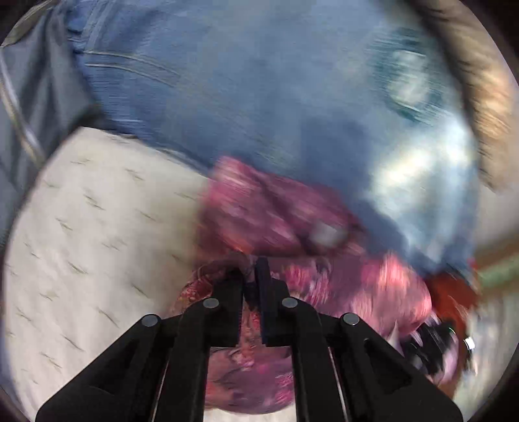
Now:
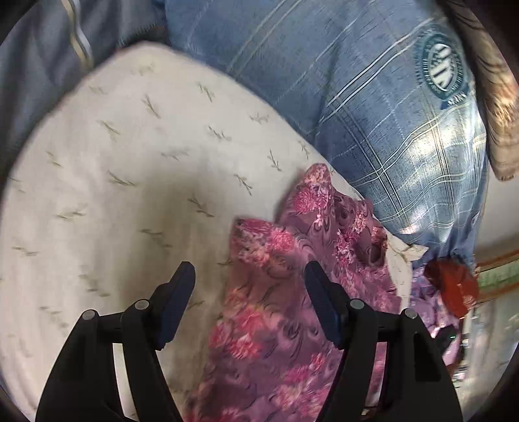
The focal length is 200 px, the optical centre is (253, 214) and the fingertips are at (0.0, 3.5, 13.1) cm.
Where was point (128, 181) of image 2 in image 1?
[83, 270]
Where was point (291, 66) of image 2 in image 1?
[220, 124]
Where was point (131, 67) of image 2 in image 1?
[71, 158]
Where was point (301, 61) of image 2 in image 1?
[230, 116]
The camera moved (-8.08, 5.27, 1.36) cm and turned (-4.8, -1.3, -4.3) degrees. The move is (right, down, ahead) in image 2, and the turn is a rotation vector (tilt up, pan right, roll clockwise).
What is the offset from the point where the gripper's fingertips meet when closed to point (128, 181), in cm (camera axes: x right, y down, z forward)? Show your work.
In image 1: (83, 270)
Lens distortion: too large to triangulate
Estimated depth ≈ 13.2 cm
Right of the camera ≈ -9.7 cm
Down from the camera ≈ -2.5 cm
From the fingertips = (right, down, depth) − fingertips = (-9.7, -2.5, 13.2) − (0.0, 3.5, 13.1) = (-9.7, -6.0, 0.1) cm
Between the fingers? no
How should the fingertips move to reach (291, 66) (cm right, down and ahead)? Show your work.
In image 1: (220, 124)
Lens distortion: too large to triangulate
Estimated depth ≈ 19.1 cm
Right of the camera ≈ 4.5 cm
Down from the camera ≈ -18.0 cm
From the fingertips = (right, down, depth) − fingertips = (4.5, -18.0, 19.1) − (0.0, 3.5, 13.1) = (4.5, -21.5, 6.0) cm
Between the fingers? no
